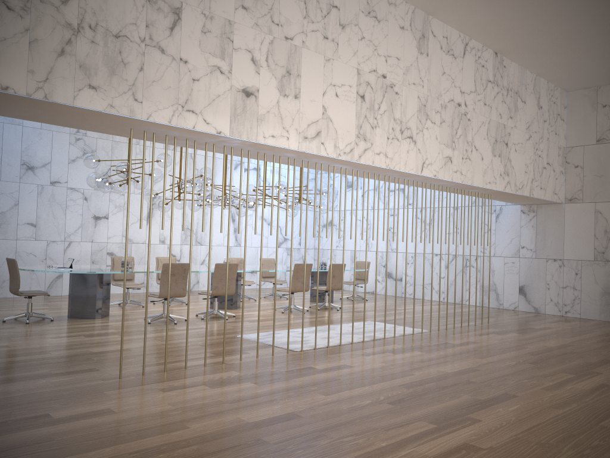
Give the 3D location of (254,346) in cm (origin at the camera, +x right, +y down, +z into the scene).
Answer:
(-66, 155, 698)

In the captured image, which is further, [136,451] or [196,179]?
[196,179]

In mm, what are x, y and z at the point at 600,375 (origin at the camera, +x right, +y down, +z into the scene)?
(3378, 1670, 6033)

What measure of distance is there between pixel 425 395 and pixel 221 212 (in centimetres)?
288

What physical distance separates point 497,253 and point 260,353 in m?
8.27

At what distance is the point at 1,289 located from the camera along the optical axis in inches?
446

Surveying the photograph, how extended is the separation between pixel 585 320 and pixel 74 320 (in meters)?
9.95

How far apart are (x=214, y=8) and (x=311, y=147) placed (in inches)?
75.4

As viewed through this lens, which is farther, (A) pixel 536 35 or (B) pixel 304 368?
(A) pixel 536 35

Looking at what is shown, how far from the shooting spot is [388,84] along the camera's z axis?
24.7ft

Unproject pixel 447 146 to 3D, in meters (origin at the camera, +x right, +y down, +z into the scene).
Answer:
(2.31, -1.34, 8.56)

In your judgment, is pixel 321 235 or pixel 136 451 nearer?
pixel 136 451

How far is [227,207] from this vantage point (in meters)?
10.3

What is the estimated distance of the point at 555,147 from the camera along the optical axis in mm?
11425

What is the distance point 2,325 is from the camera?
793cm

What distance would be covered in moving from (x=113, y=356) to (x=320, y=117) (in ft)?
12.4

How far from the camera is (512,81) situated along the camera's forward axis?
33.0 ft

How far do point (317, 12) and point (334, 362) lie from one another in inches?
168

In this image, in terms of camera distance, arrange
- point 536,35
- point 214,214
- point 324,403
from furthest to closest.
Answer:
1. point 214,214
2. point 536,35
3. point 324,403

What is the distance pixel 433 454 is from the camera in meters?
3.53

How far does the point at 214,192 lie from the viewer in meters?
11.5

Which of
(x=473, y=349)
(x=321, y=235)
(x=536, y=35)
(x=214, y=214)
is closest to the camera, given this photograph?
(x=473, y=349)

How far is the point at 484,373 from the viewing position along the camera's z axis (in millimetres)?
5943
